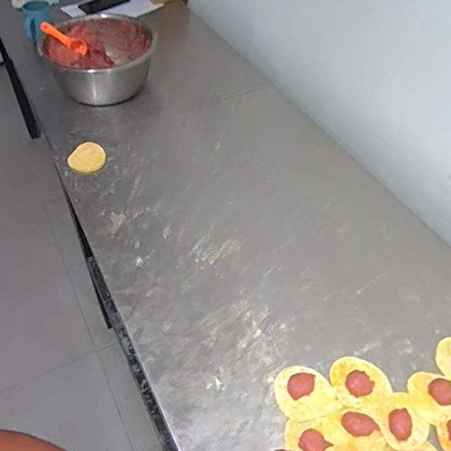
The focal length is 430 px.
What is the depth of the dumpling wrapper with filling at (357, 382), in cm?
64.1
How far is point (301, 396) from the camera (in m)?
0.630
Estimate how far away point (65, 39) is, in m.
1.048
